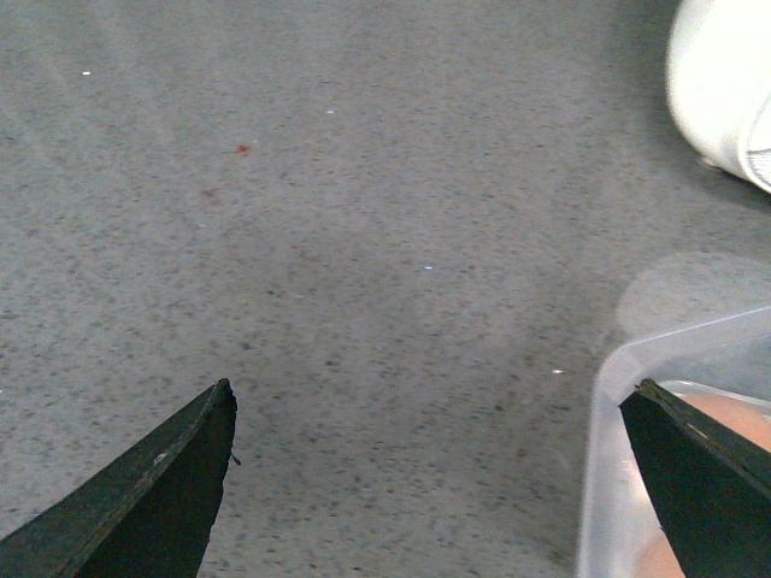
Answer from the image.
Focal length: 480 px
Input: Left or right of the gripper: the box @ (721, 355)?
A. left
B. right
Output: B
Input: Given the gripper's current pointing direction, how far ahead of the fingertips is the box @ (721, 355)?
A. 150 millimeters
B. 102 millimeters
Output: B
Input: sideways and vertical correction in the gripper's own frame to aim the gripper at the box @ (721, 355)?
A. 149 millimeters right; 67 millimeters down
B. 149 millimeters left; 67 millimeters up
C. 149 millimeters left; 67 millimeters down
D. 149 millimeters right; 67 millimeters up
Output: A
